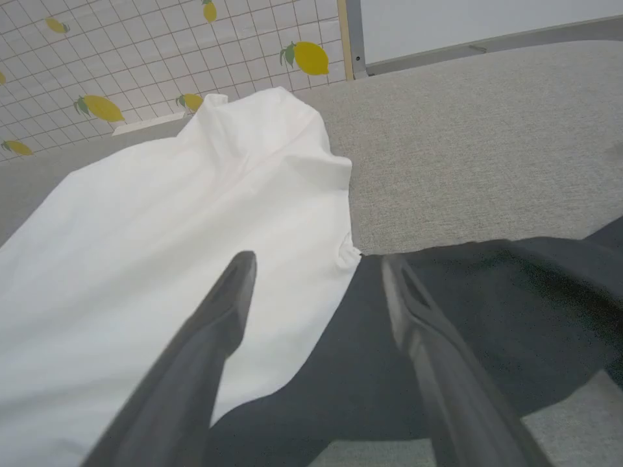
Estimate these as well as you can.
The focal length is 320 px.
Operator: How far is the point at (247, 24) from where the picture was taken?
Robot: 73.3cm
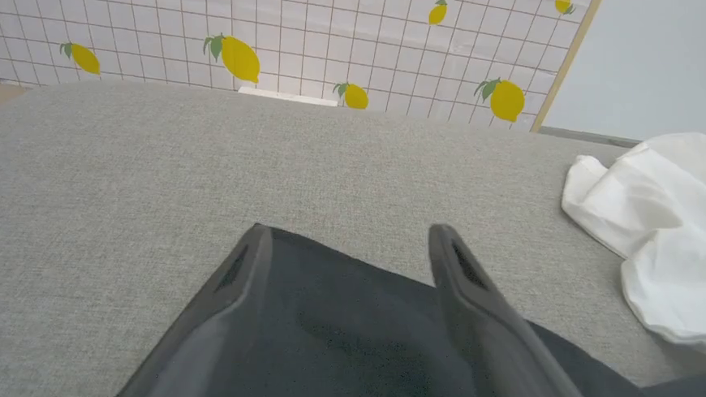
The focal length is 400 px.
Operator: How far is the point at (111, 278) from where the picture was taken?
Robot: 18.4cm
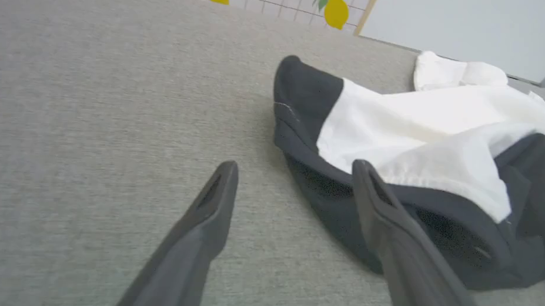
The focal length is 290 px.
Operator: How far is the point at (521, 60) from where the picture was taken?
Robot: 127.5cm
